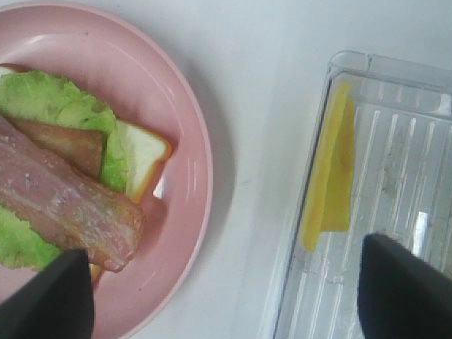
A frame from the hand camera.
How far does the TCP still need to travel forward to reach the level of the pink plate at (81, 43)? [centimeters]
21.1
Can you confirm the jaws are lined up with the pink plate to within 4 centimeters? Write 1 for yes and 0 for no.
0
